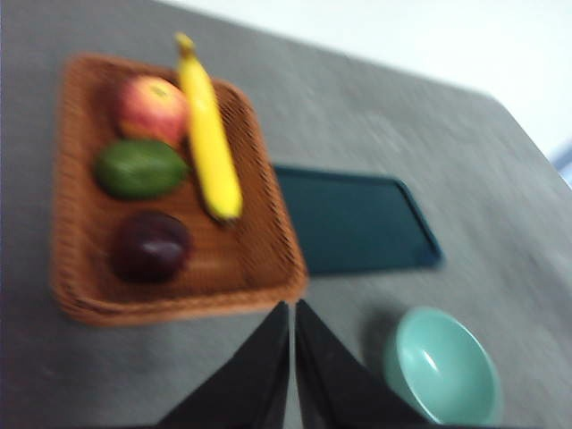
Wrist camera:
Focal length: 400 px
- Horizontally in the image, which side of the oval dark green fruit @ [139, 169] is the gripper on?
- Right
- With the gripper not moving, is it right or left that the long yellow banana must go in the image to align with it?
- Right
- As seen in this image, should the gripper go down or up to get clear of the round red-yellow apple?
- Down
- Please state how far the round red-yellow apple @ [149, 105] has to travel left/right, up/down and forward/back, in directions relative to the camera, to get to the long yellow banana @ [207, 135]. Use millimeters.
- 47 millimetres right; 20 millimetres down; 38 millimetres forward
